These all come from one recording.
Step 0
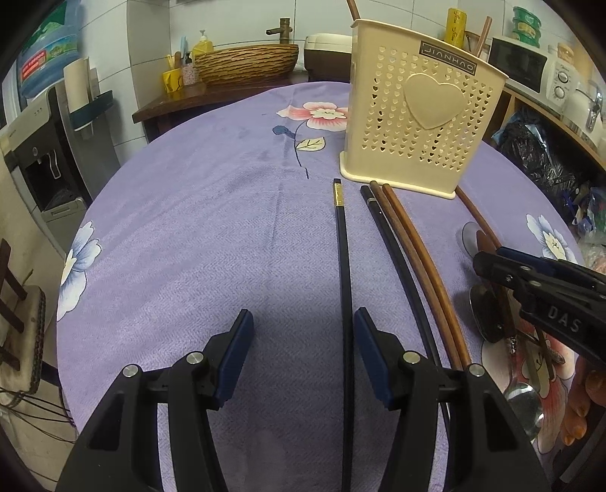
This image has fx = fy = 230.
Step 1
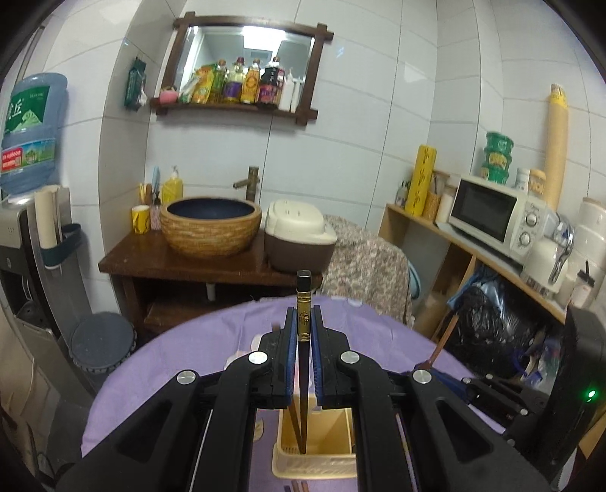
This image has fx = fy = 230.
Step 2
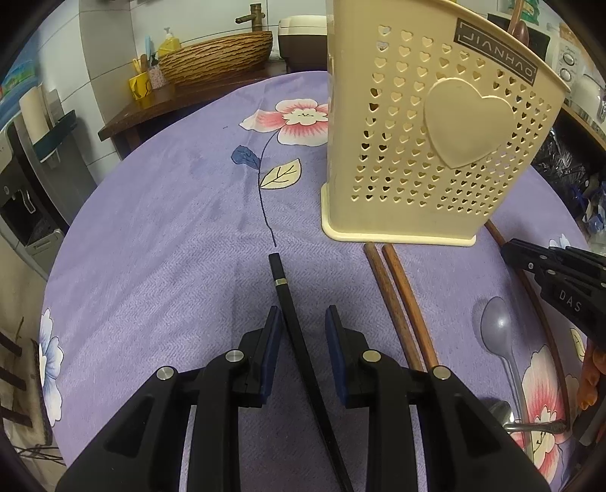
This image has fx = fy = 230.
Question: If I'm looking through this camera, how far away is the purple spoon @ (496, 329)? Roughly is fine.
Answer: By my estimate, the purple spoon @ (496, 329) is 108 mm from the camera.

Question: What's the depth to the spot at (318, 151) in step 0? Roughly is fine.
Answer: From the lens, the spot at (318, 151) in step 0 is about 249 mm away.

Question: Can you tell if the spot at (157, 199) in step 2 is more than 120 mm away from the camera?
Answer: Yes

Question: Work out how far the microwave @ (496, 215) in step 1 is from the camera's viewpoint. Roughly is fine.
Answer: The camera depth at the microwave @ (496, 215) in step 1 is 652 mm.

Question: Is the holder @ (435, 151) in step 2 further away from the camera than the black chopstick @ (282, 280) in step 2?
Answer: No

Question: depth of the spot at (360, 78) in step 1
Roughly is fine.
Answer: Relative to the camera, the spot at (360, 78) in step 1 sits at a depth of 902 mm.

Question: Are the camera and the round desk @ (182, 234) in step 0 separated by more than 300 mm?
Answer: No

